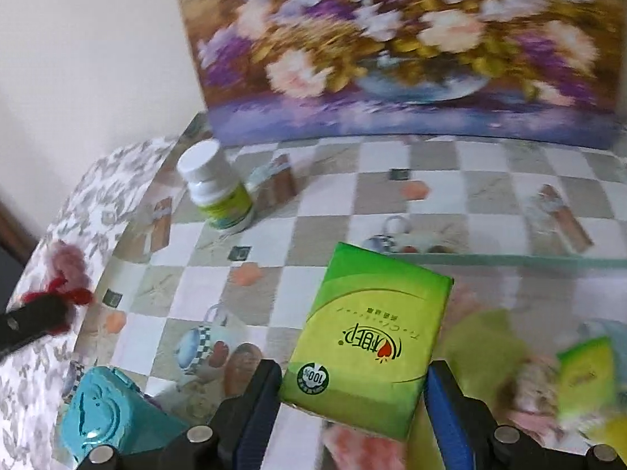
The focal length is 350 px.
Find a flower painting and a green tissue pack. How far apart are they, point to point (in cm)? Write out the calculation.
Flower painting: pixel (432, 5), depth ≈ 30.9 cm
Green tissue pack: pixel (359, 361), depth ≈ 11.2 cm
Gap across the image ≈ 35.8 cm
Depth gap = 30.9 − 11.2 = 19.7 cm
Straight-line distance = √(gap across the image² + depth gap²) = √(35.8² + 19.7²) = 40.9 cm
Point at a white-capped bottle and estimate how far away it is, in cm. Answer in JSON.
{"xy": [218, 192], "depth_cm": 33.3}
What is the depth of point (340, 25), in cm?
34.6
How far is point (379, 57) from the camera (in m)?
0.37
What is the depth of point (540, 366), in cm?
22.3
